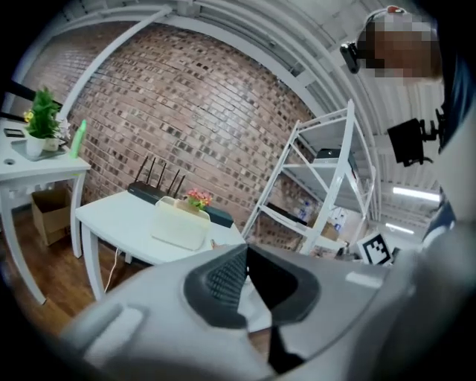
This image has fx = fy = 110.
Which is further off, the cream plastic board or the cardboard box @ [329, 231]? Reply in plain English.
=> The cardboard box, it's more distant.
